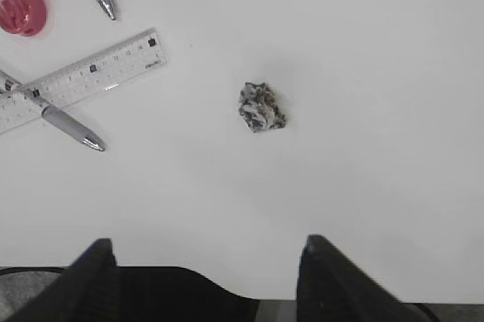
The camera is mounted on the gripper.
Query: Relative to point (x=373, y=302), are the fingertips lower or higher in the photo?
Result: In the photo, the fingertips appear higher than point (x=373, y=302).
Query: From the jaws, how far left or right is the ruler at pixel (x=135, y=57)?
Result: Looks like 47 mm to the left.
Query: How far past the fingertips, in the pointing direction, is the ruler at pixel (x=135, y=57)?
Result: 239 mm forward.
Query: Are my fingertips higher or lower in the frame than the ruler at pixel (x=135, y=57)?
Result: In the frame, the fingertips appear lower than the ruler at pixel (x=135, y=57).
